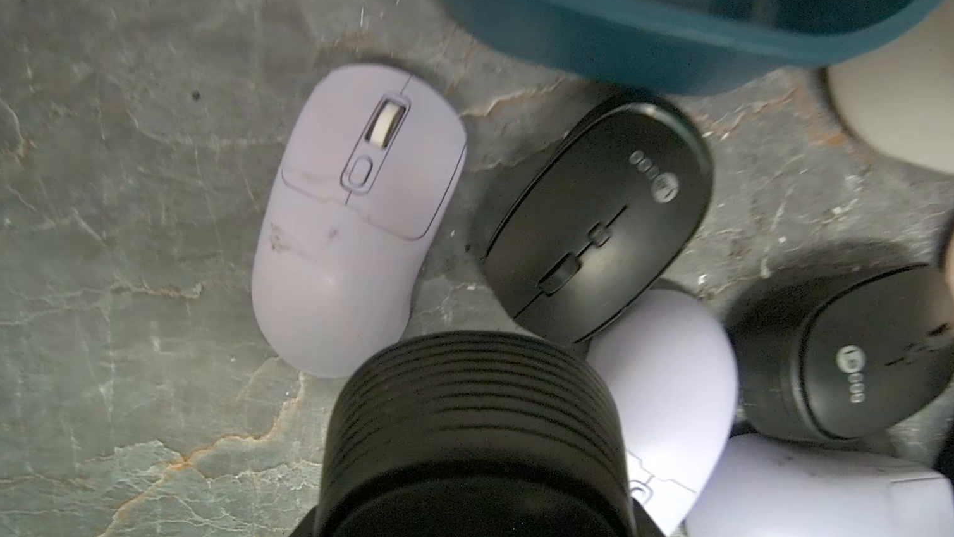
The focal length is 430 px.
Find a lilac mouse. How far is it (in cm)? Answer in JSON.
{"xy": [353, 214], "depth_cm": 13.6}
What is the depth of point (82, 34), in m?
0.162
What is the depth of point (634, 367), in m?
0.157
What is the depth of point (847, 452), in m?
0.177
